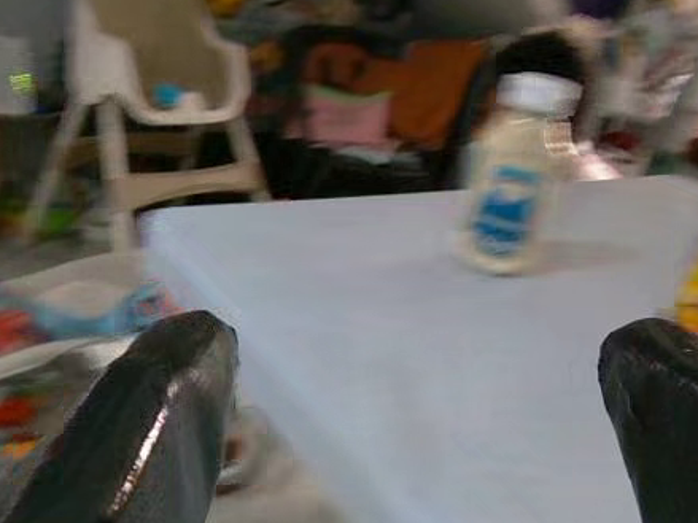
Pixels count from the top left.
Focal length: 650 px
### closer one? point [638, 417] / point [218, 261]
point [638, 417]

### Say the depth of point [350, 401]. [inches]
12.6

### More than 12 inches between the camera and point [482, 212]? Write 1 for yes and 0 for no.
1

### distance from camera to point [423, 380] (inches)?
13.7

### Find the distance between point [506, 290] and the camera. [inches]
18.5

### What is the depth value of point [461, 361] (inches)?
14.6

